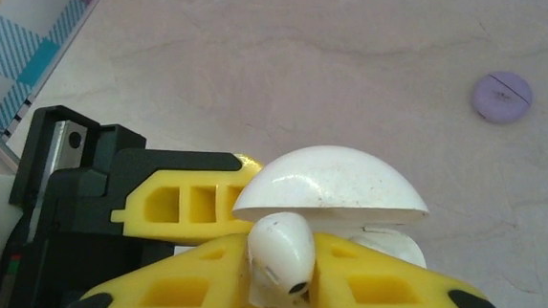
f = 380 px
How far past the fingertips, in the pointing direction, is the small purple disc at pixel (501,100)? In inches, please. 9.9 in
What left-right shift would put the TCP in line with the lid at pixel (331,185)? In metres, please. Right 0.012 m
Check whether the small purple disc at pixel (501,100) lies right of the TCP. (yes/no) Yes
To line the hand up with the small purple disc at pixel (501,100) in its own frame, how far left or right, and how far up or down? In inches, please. Right 8.4 in; down 2.9 in
